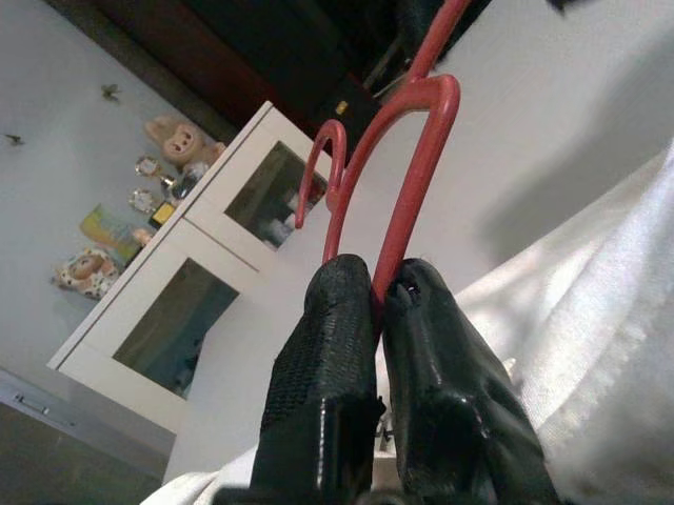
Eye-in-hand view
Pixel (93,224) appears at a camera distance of 1075 millimetres.
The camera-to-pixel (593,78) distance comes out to 277 millimetres.
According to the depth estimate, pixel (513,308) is 172 millimetres from the camera.
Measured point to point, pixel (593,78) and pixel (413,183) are 270 millimetres apart.
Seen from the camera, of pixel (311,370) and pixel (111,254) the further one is pixel (111,254).
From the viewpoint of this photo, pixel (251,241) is 963 millimetres away.
